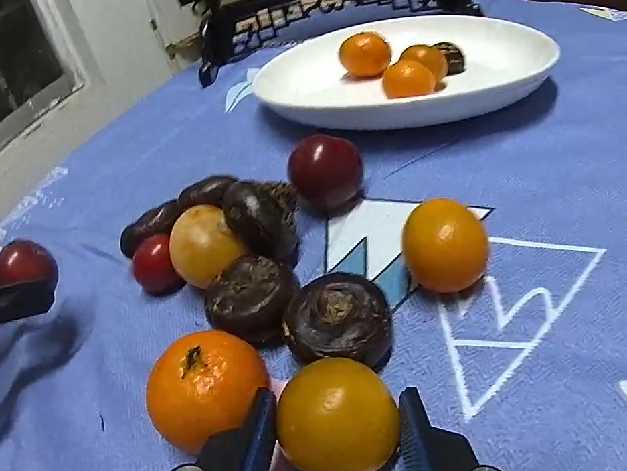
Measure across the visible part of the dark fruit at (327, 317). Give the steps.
True size ≈ 3.8 cm
Edge pixels: (285, 314), (392, 323)
Apparent size = √((392 − 285)² + (323 − 314)²) = 107 px
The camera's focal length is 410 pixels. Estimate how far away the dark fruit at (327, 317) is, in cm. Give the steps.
Distance from the camera = focal length × true size ÷ apparent size = 410 × 3.8 ÷ 107 = 14.6 cm
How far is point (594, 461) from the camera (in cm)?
10.5
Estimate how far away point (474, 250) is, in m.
0.148
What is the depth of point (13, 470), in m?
0.135
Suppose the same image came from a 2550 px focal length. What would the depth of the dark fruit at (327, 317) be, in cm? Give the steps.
Distance from the camera = focal length × true size ÷ apparent size = 2550 × 3.8 ÷ 107 = 90.6 cm
